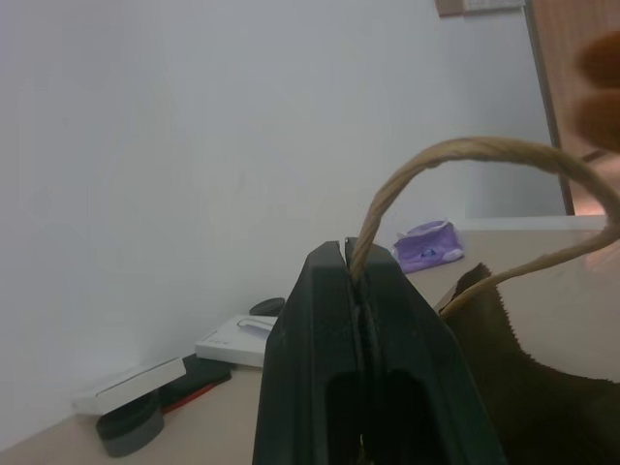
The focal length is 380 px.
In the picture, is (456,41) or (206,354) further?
(456,41)

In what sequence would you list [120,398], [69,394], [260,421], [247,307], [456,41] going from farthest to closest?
[456,41] → [247,307] → [69,394] → [120,398] → [260,421]

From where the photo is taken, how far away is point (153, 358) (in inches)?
23.49

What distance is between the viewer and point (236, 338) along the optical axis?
1.786 feet

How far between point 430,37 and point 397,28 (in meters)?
0.09

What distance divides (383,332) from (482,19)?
3.695 ft

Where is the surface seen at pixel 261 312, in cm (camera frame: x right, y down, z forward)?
(-8.0, 13.3, 62.7)

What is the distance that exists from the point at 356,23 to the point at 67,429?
2.884 feet

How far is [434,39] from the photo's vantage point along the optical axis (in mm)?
875

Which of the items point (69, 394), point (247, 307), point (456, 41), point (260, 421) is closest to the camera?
point (260, 421)

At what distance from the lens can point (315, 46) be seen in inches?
29.98

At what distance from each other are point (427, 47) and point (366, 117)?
24.5 cm

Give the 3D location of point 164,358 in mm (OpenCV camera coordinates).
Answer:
(-233, 204, 604)

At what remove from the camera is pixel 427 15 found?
0.87 m

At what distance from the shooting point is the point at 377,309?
6.5cm

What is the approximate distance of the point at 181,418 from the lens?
0.46 m

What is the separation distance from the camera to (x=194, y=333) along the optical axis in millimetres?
627

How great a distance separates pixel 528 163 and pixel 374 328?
3.7 cm

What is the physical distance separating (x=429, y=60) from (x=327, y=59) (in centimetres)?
26.2

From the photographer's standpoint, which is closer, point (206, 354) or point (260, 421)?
point (260, 421)

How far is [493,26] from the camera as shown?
3.169 ft

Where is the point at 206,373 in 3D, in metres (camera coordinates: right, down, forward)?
(-0.139, 0.192, 0.511)
